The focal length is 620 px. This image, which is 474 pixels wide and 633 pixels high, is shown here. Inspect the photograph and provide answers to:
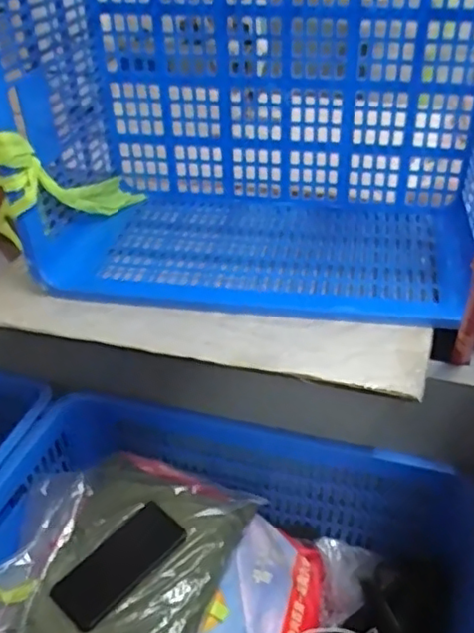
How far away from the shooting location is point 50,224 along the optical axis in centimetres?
85.7

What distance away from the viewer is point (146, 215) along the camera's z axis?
102.7 centimetres

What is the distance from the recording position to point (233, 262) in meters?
0.892

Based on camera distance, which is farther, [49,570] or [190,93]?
[190,93]

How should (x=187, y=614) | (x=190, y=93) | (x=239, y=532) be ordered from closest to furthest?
(x=187, y=614)
(x=239, y=532)
(x=190, y=93)

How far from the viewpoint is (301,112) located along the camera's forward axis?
0.957 m

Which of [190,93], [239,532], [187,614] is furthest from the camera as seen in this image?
[190,93]

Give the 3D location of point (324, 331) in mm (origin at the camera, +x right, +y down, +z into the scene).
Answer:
(108, 19, 768)

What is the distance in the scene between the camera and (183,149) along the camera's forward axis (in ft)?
3.343

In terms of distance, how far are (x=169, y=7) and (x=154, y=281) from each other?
38.3 cm

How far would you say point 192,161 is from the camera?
1.024 meters

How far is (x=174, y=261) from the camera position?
2.973 feet

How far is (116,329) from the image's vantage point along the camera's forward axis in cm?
78.6

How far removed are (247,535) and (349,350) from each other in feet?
1.026

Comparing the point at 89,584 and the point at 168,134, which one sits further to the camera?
the point at 168,134

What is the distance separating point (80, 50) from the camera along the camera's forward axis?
0.909 metres

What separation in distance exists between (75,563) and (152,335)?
1.026ft

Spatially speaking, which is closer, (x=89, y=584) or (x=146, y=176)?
(x=89, y=584)

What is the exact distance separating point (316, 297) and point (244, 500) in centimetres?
29.5

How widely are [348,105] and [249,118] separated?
15.0 centimetres

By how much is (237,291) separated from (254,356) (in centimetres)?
14.0

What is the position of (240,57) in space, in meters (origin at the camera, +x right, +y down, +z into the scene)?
(0.006, -0.375, 0.935)

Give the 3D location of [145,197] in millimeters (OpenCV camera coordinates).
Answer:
(-149, -194, 1052)
